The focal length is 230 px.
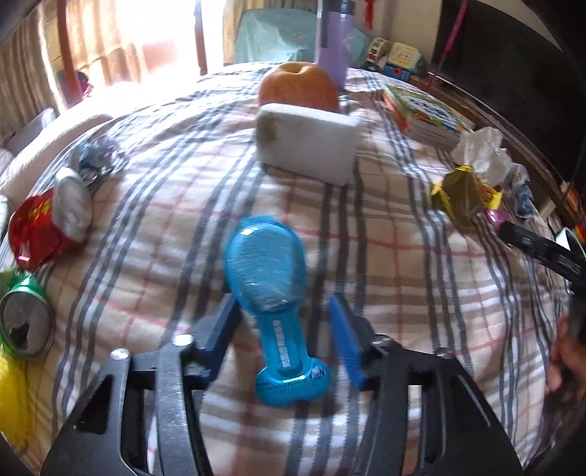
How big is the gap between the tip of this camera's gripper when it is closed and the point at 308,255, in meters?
0.031

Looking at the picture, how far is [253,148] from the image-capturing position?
0.199m

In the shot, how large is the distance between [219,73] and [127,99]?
4.129 feet

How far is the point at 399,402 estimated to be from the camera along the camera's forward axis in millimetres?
46

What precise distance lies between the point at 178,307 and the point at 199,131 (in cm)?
19.3

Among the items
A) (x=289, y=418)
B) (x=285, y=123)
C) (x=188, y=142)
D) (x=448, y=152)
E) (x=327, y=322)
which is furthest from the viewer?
(x=448, y=152)

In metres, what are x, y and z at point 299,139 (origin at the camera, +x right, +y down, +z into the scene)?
(0.012, -0.073, 0.151)

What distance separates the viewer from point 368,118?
0.840 ft

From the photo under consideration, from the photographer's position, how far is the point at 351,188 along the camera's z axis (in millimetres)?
170

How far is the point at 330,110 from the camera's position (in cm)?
20.9

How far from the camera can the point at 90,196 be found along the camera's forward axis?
14.6cm

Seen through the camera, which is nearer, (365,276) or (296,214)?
(365,276)

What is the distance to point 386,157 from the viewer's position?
207 millimetres

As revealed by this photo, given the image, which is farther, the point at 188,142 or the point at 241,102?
the point at 241,102

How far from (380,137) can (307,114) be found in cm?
13.9

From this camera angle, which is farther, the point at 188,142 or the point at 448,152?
the point at 448,152

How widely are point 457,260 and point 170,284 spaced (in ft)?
0.663

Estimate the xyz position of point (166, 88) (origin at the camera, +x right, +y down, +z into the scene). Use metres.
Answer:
(-1.616, -2.122, 2.318)

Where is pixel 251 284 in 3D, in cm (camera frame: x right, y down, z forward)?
(-1.4, 2.0, 10.4)

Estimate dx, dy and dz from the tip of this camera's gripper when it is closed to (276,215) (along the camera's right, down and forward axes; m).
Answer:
(-0.003, -0.052, 0.017)

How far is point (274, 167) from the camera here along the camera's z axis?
0.177m

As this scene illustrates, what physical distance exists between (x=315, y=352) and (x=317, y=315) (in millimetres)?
21

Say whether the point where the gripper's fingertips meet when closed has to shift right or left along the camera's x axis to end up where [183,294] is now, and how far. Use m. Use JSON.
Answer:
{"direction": "left", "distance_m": 0.055}

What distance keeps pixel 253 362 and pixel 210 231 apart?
0.267 feet

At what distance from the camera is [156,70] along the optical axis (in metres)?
2.129

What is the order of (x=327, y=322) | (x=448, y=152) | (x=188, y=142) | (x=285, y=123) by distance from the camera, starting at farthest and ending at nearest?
1. (x=448, y=152)
2. (x=188, y=142)
3. (x=285, y=123)
4. (x=327, y=322)

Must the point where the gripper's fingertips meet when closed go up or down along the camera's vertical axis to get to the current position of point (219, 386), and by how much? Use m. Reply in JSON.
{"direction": "down", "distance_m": 0.038}
